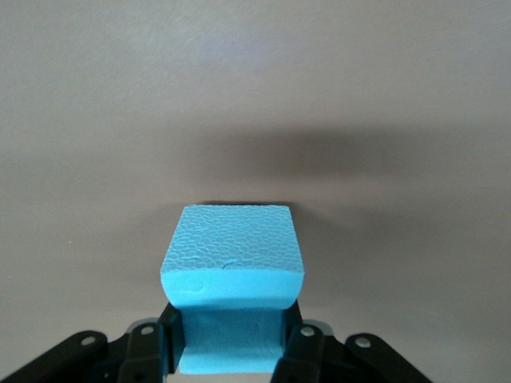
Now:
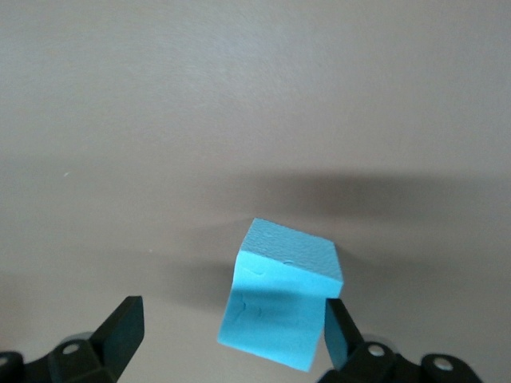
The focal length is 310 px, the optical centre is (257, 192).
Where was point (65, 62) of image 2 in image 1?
out of view
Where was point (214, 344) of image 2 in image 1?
hidden
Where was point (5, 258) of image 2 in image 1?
out of view
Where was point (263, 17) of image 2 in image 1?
out of view
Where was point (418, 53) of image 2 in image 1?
out of view
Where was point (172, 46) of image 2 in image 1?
out of view
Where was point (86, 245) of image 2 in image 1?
out of view
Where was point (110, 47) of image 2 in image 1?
out of view
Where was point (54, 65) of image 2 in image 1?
out of view
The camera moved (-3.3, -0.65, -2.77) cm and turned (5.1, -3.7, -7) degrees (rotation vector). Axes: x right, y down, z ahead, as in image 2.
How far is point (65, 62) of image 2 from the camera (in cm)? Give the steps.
Match in image 1: out of view, so can't triangulate
Estimated depth ≈ 22.4 cm
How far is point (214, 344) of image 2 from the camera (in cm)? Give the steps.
Match in image 1: hidden, so can't triangulate
Estimated depth ≈ 25.9 cm
